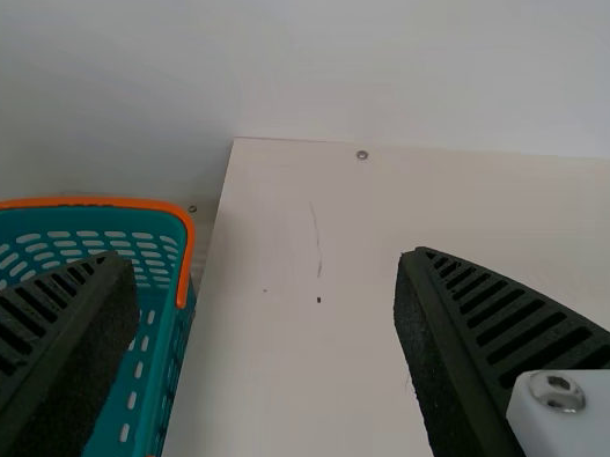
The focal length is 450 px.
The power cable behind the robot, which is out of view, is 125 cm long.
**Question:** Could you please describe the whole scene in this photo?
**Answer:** A pale, flat surface with a few small marks fills most of the view, with a plain light-coloured wall or panel behind it. On the left is a teal plastic basket with an orange rim. Two dark, ridged gripper fingers reach in from the lower left and lower right, with a white part and a metal screw at the bottom right corner.

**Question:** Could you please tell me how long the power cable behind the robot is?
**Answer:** 125 cm

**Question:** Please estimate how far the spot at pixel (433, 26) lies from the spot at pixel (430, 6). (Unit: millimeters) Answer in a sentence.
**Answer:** The distance separating the spot at pixel (433, 26) and the spot at pixel (430, 6) is roughly 24 mm.

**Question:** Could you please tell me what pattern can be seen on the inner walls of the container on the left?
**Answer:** Rows of small oval slots

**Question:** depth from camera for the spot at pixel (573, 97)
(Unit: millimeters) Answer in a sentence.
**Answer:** The distance from the camera to the spot at pixel (573, 97) is 572 mm.

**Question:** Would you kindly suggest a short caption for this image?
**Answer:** Gripper fingers near a basket

